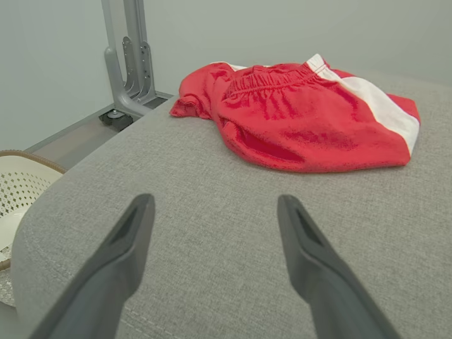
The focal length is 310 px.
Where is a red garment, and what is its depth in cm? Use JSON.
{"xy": [306, 120], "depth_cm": 25.7}
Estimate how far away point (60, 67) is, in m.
0.78
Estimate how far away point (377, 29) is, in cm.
67.9
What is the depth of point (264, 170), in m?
0.27
